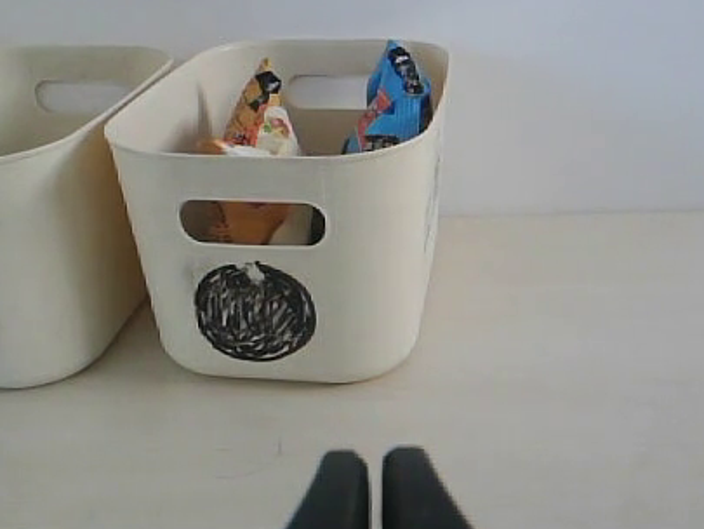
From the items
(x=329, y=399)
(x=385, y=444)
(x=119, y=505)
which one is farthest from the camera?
(x=329, y=399)

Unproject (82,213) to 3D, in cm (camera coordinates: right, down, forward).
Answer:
(-14.6, -2.8, 47.4)

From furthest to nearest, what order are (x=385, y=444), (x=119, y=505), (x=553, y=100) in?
1. (x=553, y=100)
2. (x=385, y=444)
3. (x=119, y=505)

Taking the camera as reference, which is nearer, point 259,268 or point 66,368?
point 259,268

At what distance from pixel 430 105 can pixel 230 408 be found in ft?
0.706

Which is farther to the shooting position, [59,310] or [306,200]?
[59,310]

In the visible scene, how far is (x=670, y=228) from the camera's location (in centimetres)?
66.4

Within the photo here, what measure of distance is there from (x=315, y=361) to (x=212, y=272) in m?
0.076

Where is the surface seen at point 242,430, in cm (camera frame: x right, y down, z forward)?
(-5.9, 9.0, 46.4)

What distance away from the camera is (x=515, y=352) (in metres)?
0.518

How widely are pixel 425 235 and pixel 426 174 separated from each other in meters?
0.048

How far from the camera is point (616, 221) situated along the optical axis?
679mm

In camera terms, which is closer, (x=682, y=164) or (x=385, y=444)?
(x=385, y=444)

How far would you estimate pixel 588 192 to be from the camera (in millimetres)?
685

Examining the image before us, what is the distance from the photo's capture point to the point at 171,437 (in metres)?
0.462

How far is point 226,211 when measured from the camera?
0.468 m

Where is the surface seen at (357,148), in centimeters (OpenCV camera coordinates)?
(0.3, -7.0, 52.3)

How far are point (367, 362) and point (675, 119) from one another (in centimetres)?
33.3

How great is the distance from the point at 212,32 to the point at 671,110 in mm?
350

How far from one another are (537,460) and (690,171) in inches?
13.43

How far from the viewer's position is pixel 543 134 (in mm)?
665

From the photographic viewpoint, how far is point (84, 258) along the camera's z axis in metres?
0.486

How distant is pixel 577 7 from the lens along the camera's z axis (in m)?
0.616
